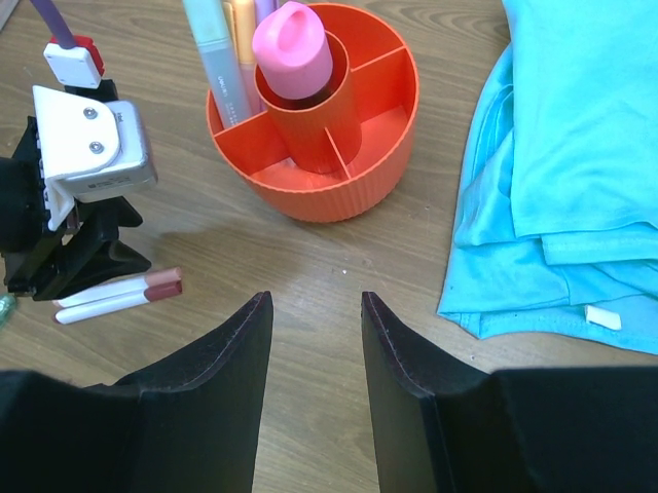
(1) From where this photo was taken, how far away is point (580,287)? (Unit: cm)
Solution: Approximately 30.2 centimetres
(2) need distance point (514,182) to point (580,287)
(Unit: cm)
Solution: Approximately 9.3 centimetres
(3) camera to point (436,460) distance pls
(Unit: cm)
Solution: Approximately 5.5 centimetres
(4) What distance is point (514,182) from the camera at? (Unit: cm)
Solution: Approximately 31.6 centimetres
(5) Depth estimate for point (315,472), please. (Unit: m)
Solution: Approximately 0.308 metres
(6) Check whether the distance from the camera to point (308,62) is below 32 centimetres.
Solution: Yes
